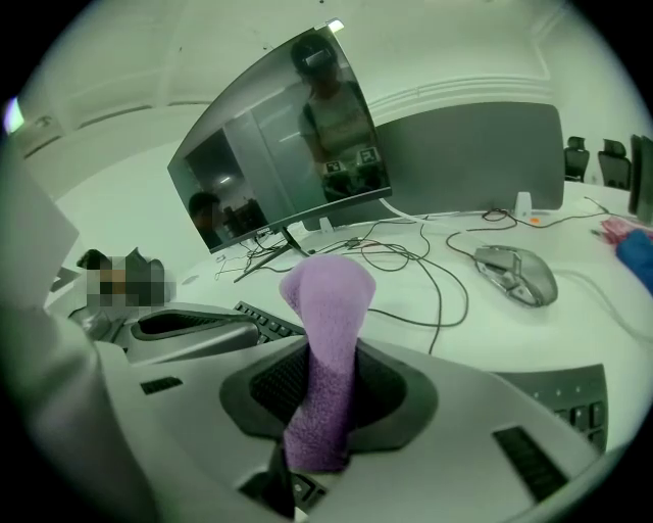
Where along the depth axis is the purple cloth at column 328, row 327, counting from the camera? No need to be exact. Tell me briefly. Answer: Somewhere near 0.09 metres.
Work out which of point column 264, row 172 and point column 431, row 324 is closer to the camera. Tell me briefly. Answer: Point column 431, row 324 is the nearer one.
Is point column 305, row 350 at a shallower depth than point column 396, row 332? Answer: Yes.
